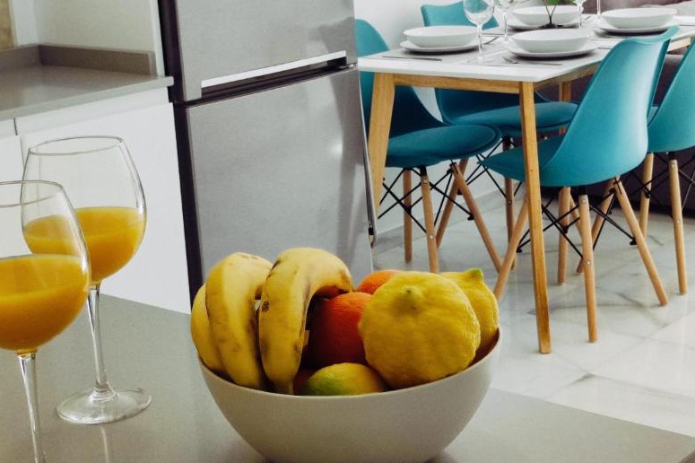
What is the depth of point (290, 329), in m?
0.747
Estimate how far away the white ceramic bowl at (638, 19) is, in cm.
374.4
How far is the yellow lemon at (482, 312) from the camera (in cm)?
78.0
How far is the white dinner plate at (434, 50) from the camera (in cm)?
359.6
